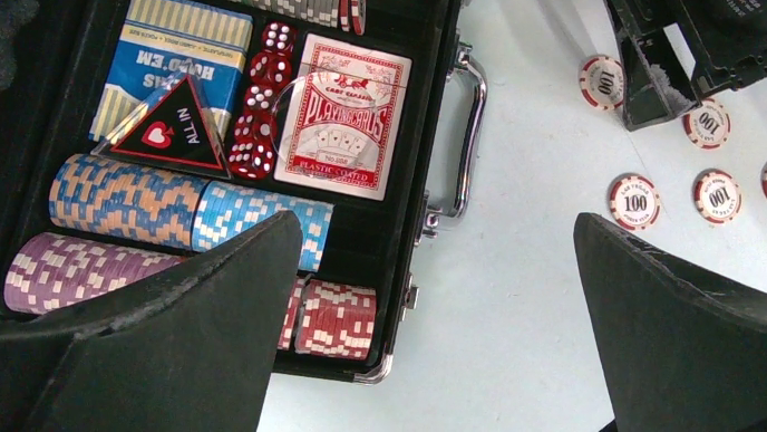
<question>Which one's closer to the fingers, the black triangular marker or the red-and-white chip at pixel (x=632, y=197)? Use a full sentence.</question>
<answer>Considering the black triangular marker and the red-and-white chip at pixel (x=632, y=197), the one nearest the gripper tips turns out to be the black triangular marker.</answer>
